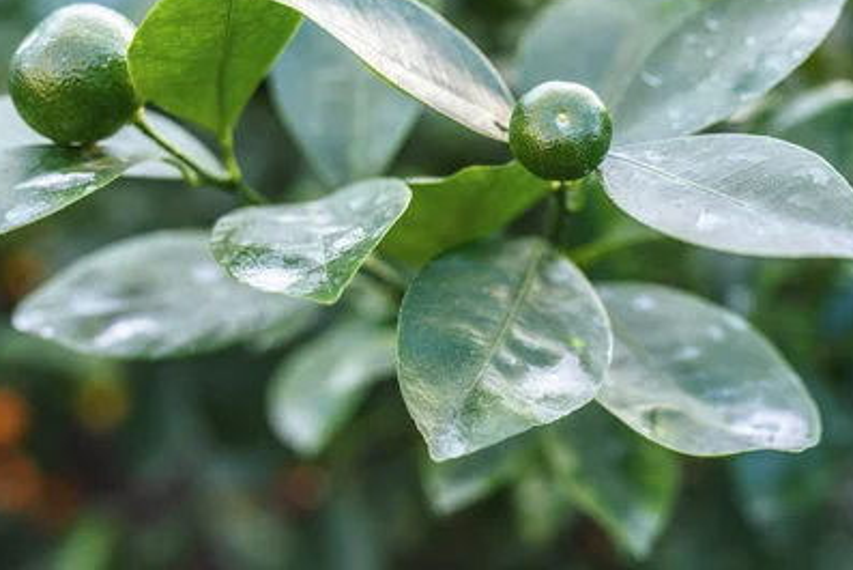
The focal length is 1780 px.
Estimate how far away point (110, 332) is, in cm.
36.1
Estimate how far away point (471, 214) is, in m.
0.342
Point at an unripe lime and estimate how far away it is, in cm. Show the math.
Position in the image: (76, 76)
Edge pixels: (61, 143), (93, 5)
Size in pixels = √((93 − 61)² + (143 − 5)²) = 142 px
Actual size ≈ 2.5 cm
Distance from the camera = focal length × actual size ÷ size in pixels = 1780 × 2.5 ÷ 142 = 31.3 cm
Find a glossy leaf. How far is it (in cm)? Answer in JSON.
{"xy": [16, 134], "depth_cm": 34.1}
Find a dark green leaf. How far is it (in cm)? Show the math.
Position in the image: (151, 302)
Edge pixels: (20, 304), (312, 306)
Size in pixels = √((312 − 20)² + (306 − 304)²) = 292 px
Actual size ≈ 6.1 cm
Distance from the camera = focal length × actual size ÷ size in pixels = 1780 × 6.1 ÷ 292 = 37.2 cm
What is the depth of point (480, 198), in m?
0.338
